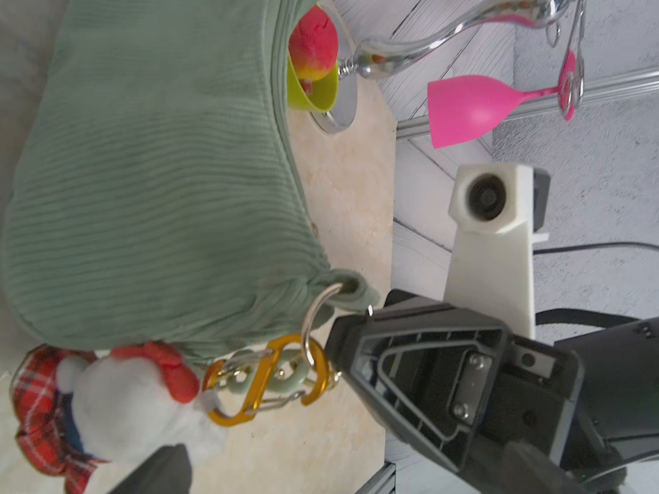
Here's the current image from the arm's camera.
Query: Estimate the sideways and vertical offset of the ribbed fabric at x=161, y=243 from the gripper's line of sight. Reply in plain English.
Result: I'd say 6.8 centimeters left and 3.2 centimeters up.
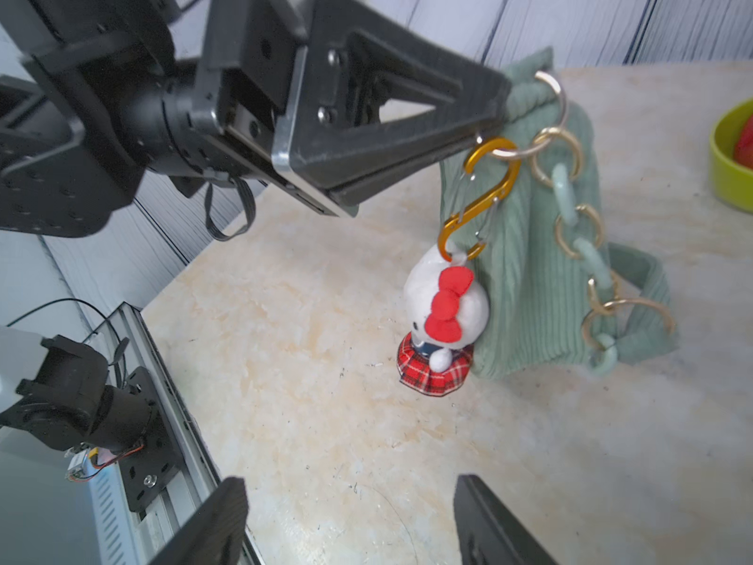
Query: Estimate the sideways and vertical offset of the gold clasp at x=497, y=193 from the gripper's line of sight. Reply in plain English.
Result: I'd say 5.9 centimeters right and 6.7 centimeters up.
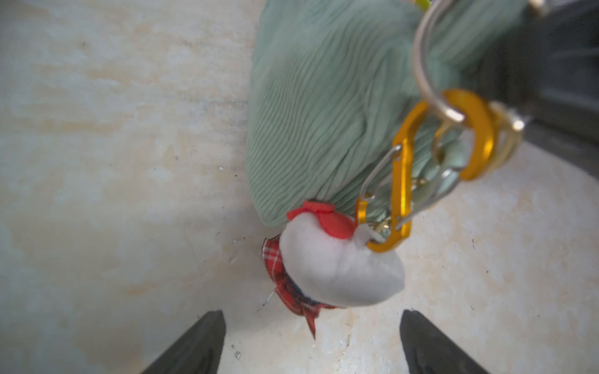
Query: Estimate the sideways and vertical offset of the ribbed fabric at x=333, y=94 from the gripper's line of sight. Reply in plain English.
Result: I'd say 1.0 centimeters right and 8.5 centimeters up.
